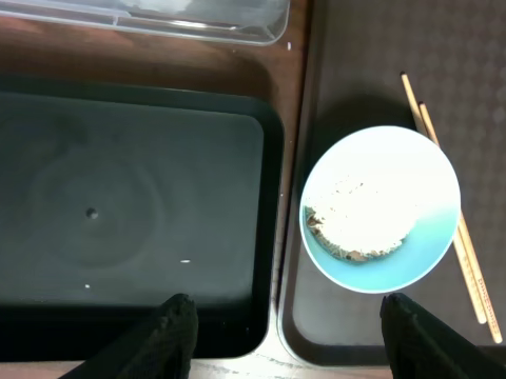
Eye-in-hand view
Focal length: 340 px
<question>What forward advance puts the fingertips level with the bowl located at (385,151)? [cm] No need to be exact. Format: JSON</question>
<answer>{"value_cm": 18}</answer>
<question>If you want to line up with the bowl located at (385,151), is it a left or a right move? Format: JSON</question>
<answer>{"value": "right"}</answer>
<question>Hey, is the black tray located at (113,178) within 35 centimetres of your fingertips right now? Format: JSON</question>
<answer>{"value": true}</answer>
